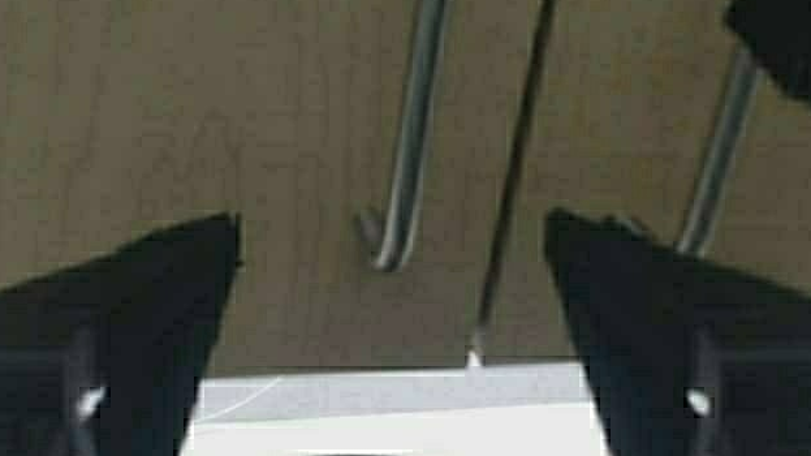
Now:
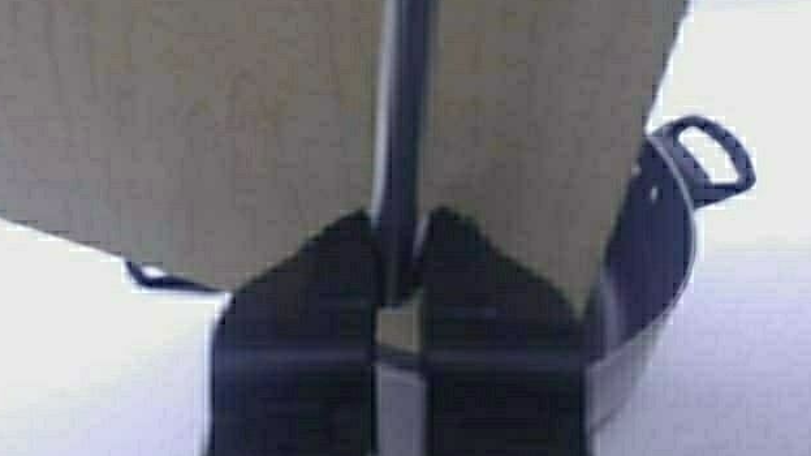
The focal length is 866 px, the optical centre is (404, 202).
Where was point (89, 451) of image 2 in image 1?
out of view
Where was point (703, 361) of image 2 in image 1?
out of view
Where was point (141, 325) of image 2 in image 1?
out of view
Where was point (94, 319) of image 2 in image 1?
out of view
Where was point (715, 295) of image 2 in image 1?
out of view
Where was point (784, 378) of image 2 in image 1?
out of view
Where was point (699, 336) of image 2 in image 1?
out of view
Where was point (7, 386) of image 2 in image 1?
out of view
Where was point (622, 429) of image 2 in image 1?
out of view
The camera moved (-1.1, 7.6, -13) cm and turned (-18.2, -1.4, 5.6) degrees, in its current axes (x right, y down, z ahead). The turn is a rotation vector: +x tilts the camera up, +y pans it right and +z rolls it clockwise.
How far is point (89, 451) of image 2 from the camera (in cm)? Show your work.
In image 1: out of view, so can't triangulate
Depth by eye ≈ 50.3 cm
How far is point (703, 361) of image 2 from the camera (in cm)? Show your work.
In image 1: out of view, so can't triangulate
Depth by eye ≈ 56.8 cm
